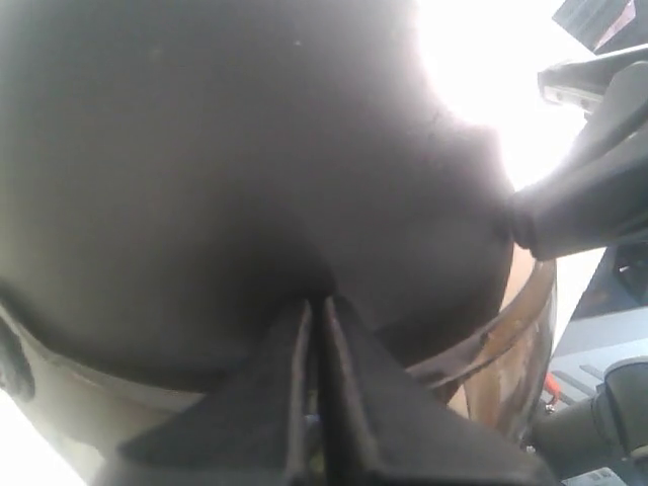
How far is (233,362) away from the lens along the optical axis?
0.125 m

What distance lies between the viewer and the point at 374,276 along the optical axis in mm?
123

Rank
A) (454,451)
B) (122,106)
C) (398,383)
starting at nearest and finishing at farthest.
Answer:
(454,451) → (398,383) → (122,106)

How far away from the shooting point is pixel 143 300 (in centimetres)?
11.8

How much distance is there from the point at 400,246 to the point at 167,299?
2.26 inches

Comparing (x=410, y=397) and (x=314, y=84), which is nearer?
(x=410, y=397)

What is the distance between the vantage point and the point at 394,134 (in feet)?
0.385

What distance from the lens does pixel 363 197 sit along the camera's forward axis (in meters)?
0.117

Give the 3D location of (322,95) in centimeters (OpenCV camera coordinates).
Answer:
(0.0, -2.8, 11.1)

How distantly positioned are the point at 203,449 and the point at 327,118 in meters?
0.076

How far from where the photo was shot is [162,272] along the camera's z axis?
0.117 m

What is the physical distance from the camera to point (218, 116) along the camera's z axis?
0.109 metres

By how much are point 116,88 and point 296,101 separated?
3.8 cm

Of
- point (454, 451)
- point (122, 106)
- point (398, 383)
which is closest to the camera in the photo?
point (454, 451)

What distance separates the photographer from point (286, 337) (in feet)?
0.306

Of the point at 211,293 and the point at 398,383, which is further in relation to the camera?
the point at 211,293

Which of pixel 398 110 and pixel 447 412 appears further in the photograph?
pixel 398 110

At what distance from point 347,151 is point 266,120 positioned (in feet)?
0.064

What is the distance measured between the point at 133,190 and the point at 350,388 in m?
0.066

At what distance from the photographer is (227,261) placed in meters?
0.117

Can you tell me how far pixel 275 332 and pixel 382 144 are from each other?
0.164 feet

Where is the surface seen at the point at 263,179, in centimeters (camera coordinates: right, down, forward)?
(-1.3, -0.9, 11.2)

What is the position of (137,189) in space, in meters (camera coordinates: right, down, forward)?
(-0.041, -0.007, 0.111)
